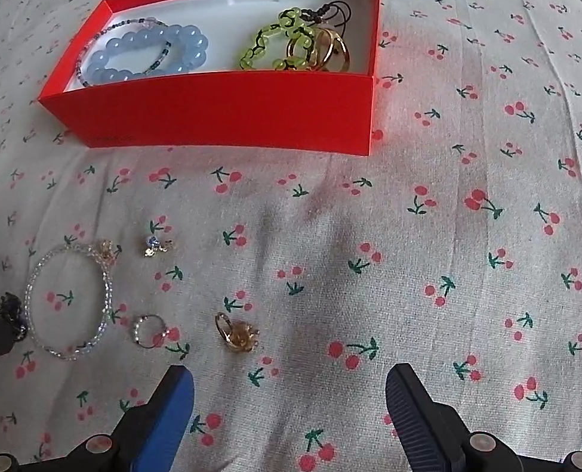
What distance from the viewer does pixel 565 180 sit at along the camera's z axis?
0.152 meters

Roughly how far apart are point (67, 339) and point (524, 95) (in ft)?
0.941

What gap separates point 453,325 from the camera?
0.440ft

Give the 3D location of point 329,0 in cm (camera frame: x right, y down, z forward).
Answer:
(2.0, -12.9, 17.0)

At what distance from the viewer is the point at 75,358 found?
0.151 meters

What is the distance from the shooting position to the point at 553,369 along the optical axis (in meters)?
0.119

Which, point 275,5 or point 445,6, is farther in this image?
point 445,6

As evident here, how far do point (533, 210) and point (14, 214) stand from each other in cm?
29.7

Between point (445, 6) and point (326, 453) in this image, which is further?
point (445, 6)

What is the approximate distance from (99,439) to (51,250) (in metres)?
0.149

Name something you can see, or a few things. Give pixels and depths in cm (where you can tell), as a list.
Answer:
- gold ring [237,332]
- red box [230,114]: 16.3 cm

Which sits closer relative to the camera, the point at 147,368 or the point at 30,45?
the point at 147,368

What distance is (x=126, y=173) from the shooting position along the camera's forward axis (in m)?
0.191

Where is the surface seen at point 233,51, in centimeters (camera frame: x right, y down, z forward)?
(-3.0, -9.7, 17.3)

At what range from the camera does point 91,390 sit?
0.142m

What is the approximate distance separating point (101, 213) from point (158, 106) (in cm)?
6.7

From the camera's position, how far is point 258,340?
0.474 ft

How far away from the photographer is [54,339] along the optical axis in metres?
0.157
